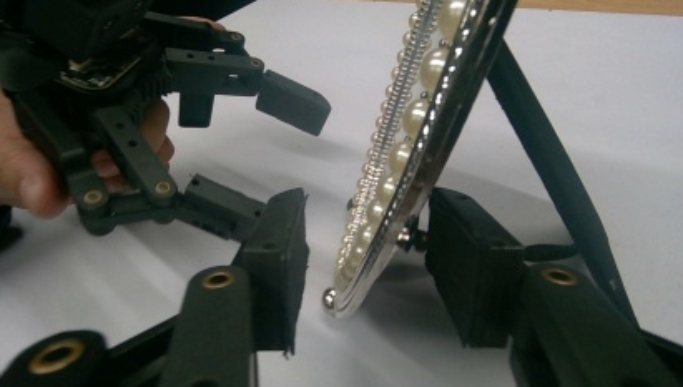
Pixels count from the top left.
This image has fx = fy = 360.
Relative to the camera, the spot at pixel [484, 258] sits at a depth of 0.069m.
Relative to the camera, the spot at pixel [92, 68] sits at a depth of 0.145m.
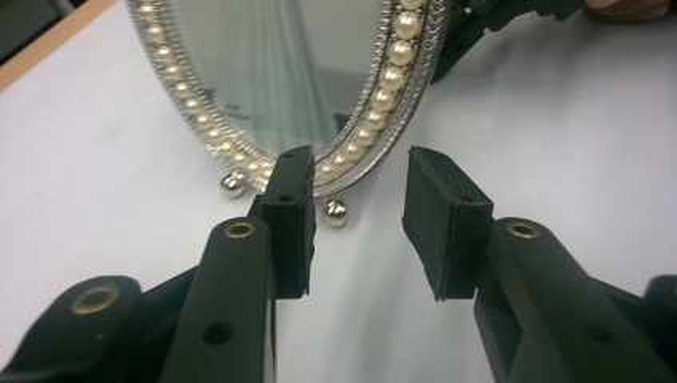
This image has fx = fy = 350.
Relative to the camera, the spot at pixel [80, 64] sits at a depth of 0.282m.
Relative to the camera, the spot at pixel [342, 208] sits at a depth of 0.158m.
